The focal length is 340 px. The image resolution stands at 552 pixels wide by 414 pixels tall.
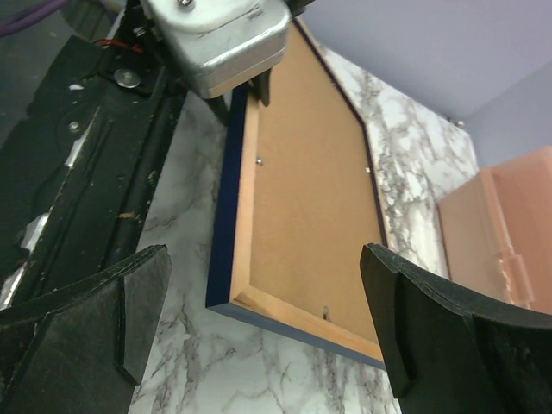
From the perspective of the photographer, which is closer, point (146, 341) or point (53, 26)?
point (146, 341)

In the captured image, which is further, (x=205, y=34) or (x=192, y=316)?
(x=192, y=316)

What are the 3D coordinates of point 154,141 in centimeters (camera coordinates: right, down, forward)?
(-15.7, -8.5, 43.0)

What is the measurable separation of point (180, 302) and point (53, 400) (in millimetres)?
297

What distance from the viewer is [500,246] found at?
0.515 metres

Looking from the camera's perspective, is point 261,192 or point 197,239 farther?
point 197,239

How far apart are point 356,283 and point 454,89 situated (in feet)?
2.359

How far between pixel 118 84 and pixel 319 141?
266 millimetres

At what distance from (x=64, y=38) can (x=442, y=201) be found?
26.37 inches

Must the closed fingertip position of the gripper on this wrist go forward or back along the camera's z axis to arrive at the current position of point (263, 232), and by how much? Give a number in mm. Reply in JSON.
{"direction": "forward", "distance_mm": 98}

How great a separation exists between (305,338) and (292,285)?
0.130ft

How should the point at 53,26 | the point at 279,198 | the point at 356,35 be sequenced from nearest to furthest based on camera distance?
the point at 279,198, the point at 53,26, the point at 356,35

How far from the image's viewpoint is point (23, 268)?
303 millimetres

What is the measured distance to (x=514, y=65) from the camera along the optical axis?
0.786 metres

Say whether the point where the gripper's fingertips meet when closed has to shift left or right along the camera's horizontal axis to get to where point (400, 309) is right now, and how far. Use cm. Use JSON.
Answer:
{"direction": "right", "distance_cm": 4.4}

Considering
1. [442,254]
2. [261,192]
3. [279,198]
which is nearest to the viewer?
[261,192]

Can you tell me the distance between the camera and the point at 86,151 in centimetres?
37.6

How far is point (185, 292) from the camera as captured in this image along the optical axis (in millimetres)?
367

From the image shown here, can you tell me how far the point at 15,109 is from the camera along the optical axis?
0.356 meters

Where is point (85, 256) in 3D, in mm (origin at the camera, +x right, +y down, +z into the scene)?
(-192, 48, 335)

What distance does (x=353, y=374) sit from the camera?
1.393 ft

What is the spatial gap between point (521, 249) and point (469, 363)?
0.534 m

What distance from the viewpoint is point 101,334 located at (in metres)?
0.092

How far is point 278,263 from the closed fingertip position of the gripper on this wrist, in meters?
0.103

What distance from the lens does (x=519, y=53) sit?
2.494 feet

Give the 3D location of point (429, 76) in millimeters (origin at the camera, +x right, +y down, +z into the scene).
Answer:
(372, -325, 825)

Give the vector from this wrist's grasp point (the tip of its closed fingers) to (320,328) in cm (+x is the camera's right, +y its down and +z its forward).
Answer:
(3.6, 6.5, 9.0)
